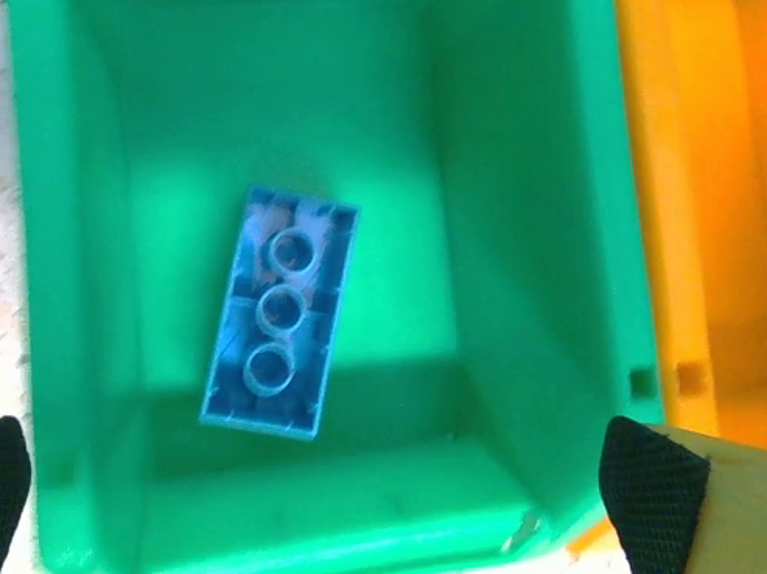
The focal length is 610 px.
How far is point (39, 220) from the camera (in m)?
0.105
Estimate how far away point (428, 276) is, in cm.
19.4
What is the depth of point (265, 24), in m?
0.192
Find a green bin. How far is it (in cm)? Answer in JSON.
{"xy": [73, 248], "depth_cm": 10.5}
